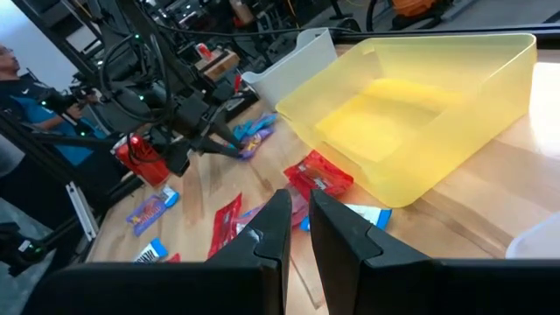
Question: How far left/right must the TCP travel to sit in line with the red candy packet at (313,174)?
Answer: The lateral offset of the red candy packet at (313,174) from the gripper fingertips is 3 cm to the right.

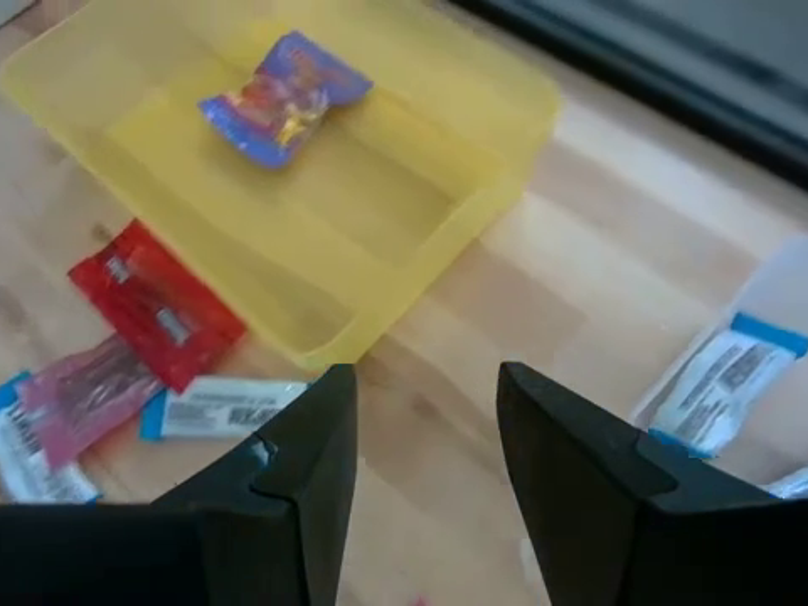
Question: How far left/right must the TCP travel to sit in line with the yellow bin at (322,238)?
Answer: The lateral offset of the yellow bin at (322,238) from the gripper fingertips is 5 cm to the left.

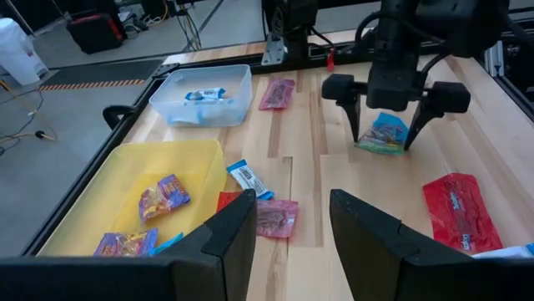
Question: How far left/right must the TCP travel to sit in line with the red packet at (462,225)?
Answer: The lateral offset of the red packet at (462,225) from the gripper fingertips is 21 cm to the right.

